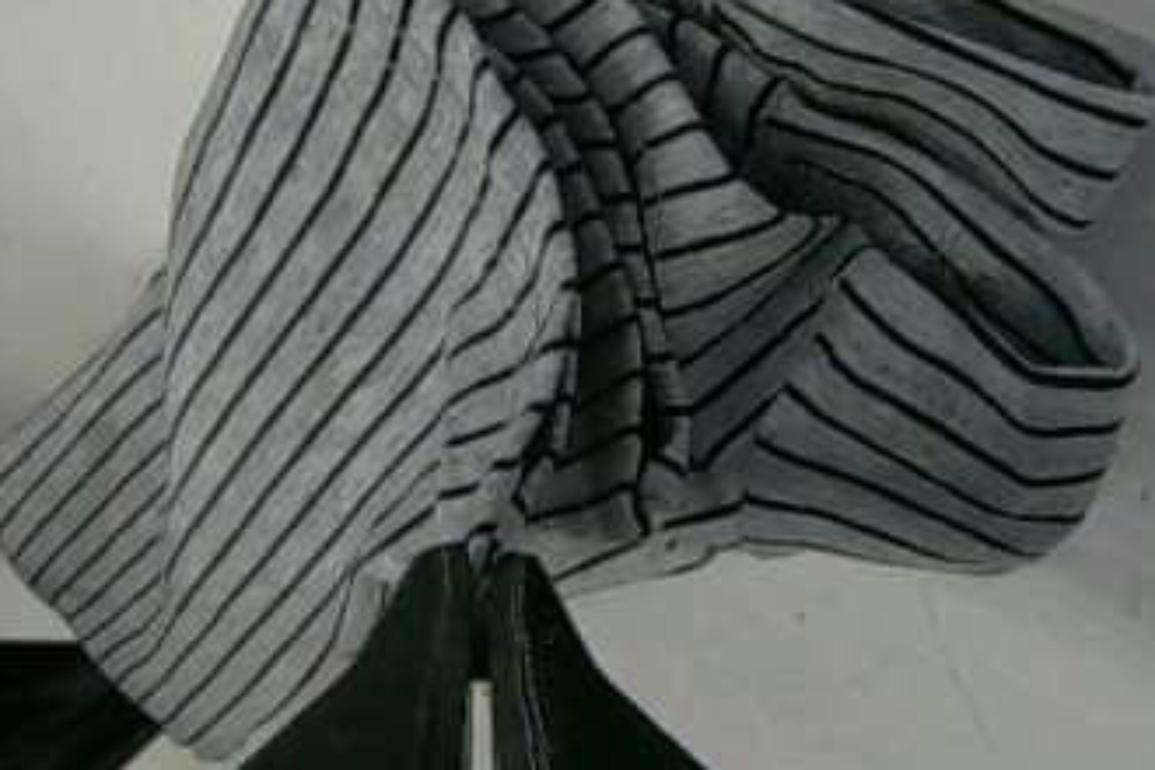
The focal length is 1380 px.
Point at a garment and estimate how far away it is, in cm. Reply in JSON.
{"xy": [540, 320], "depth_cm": 15.3}
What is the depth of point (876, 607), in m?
0.199
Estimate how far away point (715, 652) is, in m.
0.229
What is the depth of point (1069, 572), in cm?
17.4
